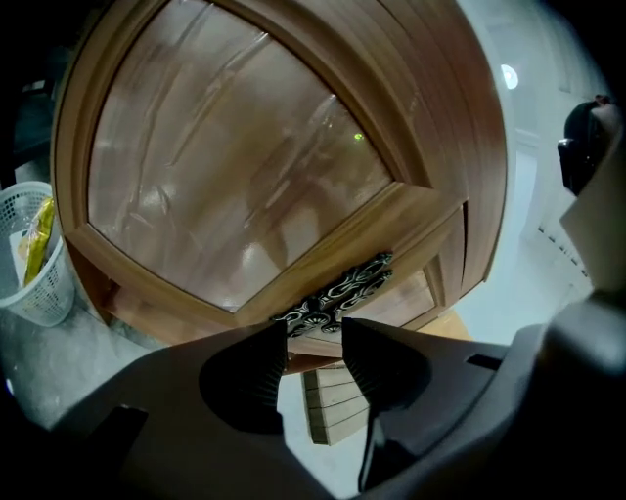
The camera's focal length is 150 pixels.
What's the as-the-crow-flies distance from the brown wooden cabinet door @ x=245, y=167 to the spot at pixel x=382, y=209? (Unit: mm)
Answer:
77 millimetres
What's the length of the vector from the spot at pixel x=400, y=166 to the spot at pixel x=413, y=211? (Unit: mm)
Answer:
32 millimetres
Tell me if the brown wooden cabinet door @ x=245, y=167 is nearer to the camera than 90 millimetres.
Answer:
yes
Estimate how far from the lens the spot at pixel x=400, y=166 is. (Unit: mm)
Answer:
67 millimetres
Calculate the distance from the spot at pixel x=327, y=195 to the spot at pixel x=230, y=210. (Unit: mm)
Answer:
53 millimetres
What is the distance between the camera and the spot at pixel x=295, y=296? (Unit: mm)
Answer:
119 millimetres
Need to know the nearer one: the spot at pixel x=230, y=210 or the spot at pixel x=280, y=258.
Answer:
the spot at pixel x=230, y=210
